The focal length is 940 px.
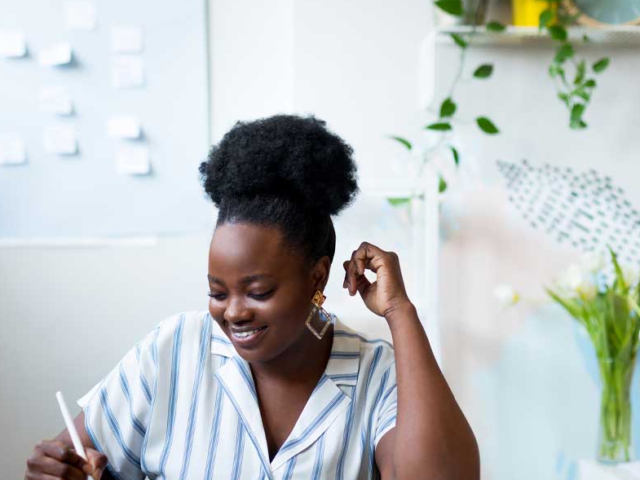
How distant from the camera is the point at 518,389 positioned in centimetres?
273

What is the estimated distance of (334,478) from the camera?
140 centimetres

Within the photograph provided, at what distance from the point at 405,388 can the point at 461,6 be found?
59.2 inches

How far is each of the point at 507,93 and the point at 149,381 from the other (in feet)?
5.30

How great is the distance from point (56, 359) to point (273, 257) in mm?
1625

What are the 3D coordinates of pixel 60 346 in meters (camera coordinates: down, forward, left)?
(0.33, 2.82, 0.79)

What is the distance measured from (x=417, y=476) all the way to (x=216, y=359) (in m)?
0.39

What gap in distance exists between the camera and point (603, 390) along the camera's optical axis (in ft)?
8.66

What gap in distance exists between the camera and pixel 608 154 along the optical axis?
9.05 feet

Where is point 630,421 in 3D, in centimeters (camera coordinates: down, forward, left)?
(50, 262, -85)

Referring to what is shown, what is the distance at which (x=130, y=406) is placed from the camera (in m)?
1.46

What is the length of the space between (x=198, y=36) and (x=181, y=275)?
2.37ft

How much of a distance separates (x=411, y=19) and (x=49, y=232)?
124 cm

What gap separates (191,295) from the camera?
2.84 m

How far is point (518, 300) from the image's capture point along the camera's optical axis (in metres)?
2.70

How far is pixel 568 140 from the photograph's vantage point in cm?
275

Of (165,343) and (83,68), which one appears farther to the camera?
(83,68)

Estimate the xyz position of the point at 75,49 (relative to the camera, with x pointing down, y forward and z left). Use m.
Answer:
(-0.57, 2.79, 0.73)

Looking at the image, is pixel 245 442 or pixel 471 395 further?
pixel 471 395

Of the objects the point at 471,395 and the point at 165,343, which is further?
the point at 471,395

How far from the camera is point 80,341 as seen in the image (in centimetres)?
283
